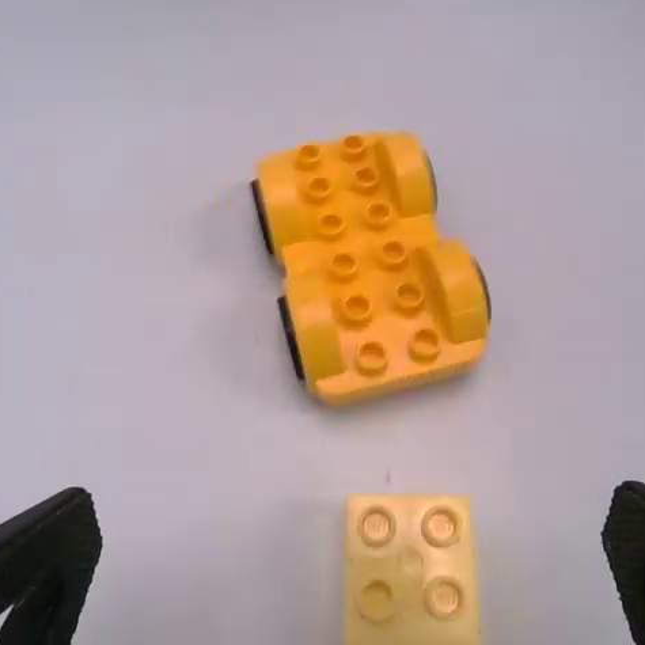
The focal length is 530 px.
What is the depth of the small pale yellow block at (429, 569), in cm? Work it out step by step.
True size ≈ 3.2 cm
Opposite edges: (344, 569), (477, 569)
Size in pixels = 477 - 344 = 133 px
Distance from the camera = focal length × true size / size in pixels = 530 × 3.2 / 133 = 12.8 cm
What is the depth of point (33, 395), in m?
0.172
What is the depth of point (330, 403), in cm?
15.6
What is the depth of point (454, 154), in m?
0.217
